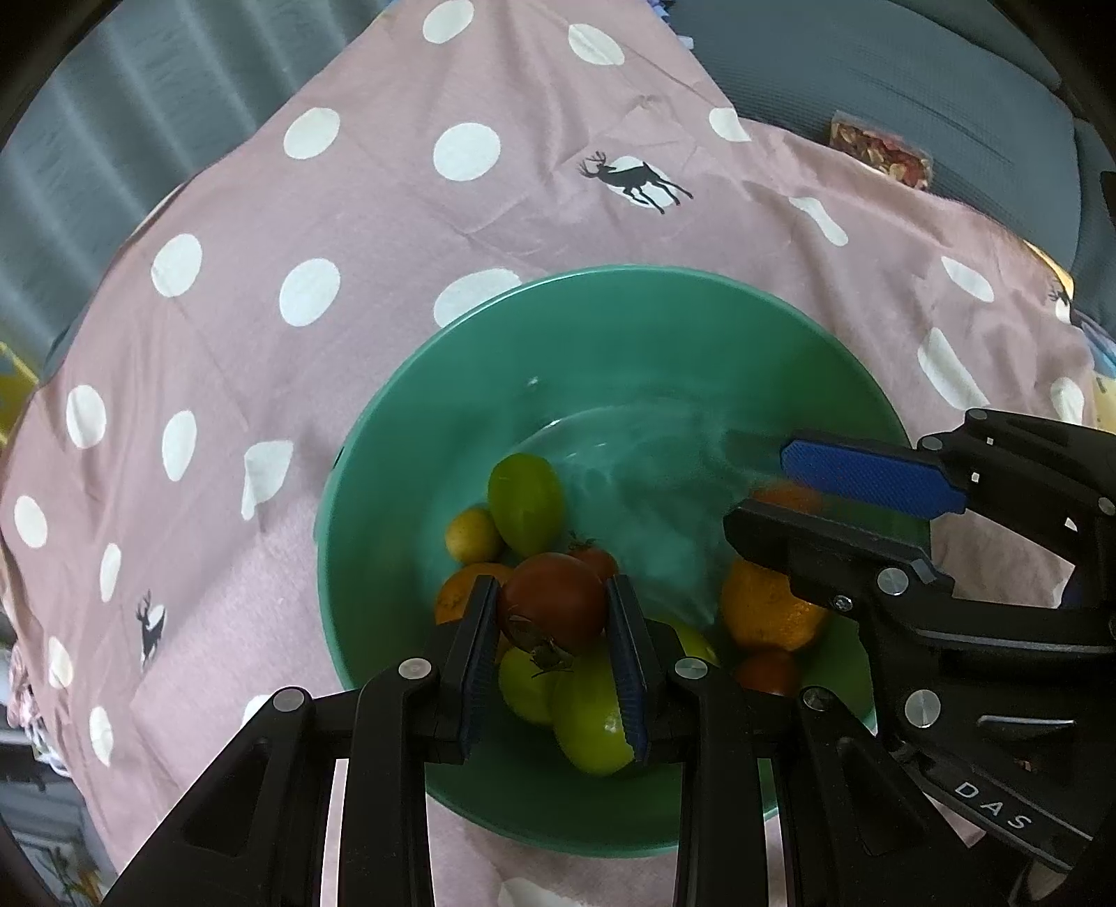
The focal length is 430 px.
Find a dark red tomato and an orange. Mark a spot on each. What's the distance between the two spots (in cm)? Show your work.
Dark red tomato: at (552, 612), depth ~ 10.3 cm
Orange: at (761, 612), depth ~ 13.1 cm
Difference in the image plane ~ 7.3 cm
Depth difference = 13.1 - 10.3 = 2.8 cm
Distance = sqrt(difference in the image plane**2 + depth difference**2) = sqrt(7.3**2 + 2.8**2) = 7.8 cm
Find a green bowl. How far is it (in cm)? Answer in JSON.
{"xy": [660, 388], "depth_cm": 20.2}
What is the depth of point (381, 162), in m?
0.31
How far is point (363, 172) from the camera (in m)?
0.31
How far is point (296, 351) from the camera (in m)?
0.31
